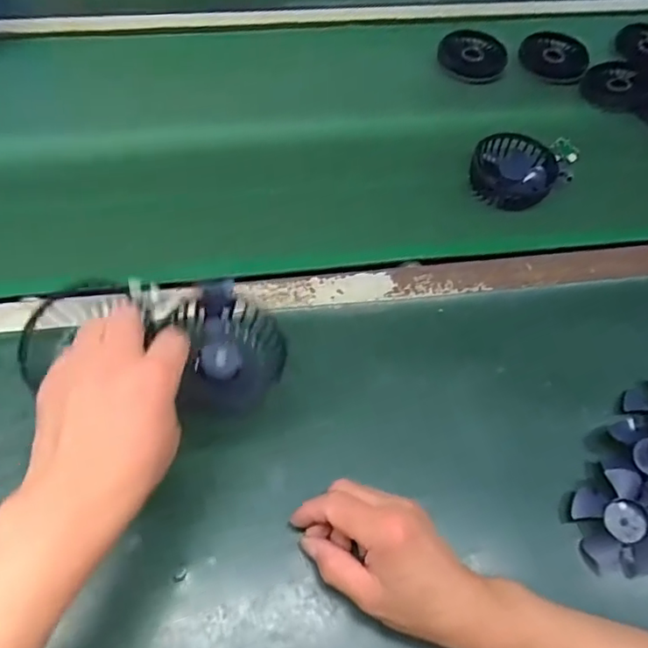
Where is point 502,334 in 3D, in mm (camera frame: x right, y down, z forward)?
(161, 9, 512)

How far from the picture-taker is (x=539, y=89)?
0.69 meters

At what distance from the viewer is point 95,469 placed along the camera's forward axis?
29.1 centimetres

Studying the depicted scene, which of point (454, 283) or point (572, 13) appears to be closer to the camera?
point (454, 283)

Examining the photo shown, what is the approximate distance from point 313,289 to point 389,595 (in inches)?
10.61

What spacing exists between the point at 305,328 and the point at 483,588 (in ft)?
0.83

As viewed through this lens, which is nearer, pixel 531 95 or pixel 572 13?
pixel 531 95

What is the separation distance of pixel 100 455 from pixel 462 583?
22.6 centimetres

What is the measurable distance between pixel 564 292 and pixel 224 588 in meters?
0.38

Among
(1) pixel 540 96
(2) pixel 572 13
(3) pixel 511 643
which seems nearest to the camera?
(3) pixel 511 643

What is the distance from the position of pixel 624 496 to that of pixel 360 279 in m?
0.28

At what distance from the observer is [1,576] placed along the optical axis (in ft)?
0.86

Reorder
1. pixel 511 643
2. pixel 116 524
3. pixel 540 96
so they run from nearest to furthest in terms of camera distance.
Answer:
pixel 116 524
pixel 511 643
pixel 540 96

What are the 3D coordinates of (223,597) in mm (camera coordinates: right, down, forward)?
(-69, 189, 391)

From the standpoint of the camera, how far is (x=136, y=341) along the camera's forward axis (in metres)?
0.33

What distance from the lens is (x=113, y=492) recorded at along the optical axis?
29.1 centimetres

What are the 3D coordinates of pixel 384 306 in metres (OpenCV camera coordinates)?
(0.056, -0.017, 0.524)

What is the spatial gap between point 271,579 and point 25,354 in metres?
0.23

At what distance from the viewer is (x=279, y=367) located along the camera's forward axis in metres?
0.50

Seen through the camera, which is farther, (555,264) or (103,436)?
(555,264)

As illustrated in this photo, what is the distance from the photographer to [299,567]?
1.337ft

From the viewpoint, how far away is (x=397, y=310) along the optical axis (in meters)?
0.52

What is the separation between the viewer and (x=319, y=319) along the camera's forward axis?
20.24 inches
